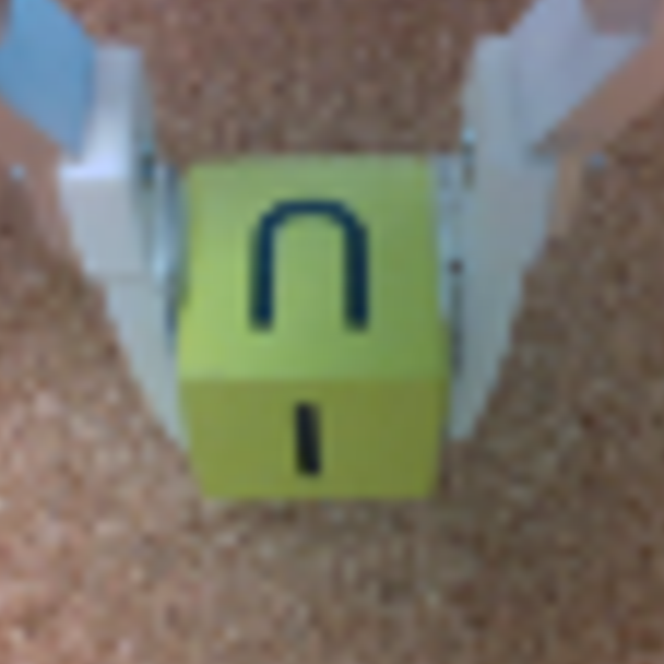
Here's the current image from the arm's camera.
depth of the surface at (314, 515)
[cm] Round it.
22
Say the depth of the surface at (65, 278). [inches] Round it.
10
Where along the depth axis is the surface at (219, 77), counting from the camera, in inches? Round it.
11
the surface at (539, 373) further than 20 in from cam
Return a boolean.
false
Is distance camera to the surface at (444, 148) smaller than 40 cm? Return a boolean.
true
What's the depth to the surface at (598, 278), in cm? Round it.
24
